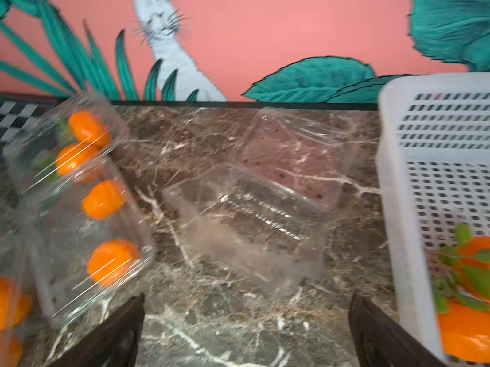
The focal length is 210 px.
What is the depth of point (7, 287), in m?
0.259
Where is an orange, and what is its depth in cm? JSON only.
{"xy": [114, 256], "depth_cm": 26.3}
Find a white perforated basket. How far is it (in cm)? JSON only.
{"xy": [460, 164], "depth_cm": 30.6}
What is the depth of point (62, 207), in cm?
35.2
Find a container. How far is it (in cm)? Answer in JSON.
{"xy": [68, 236], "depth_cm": 33.1}
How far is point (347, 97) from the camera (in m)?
0.380
